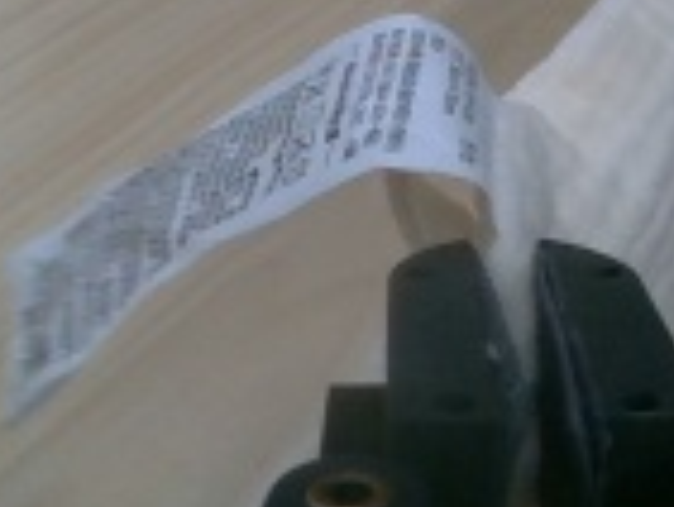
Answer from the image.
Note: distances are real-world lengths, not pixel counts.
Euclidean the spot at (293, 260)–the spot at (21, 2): 12.4 cm
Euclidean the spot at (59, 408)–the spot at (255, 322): 4.6 cm
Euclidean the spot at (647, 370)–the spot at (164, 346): 16.5 cm
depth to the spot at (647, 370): 8.1 cm
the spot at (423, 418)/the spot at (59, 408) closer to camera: The spot at (423, 418)
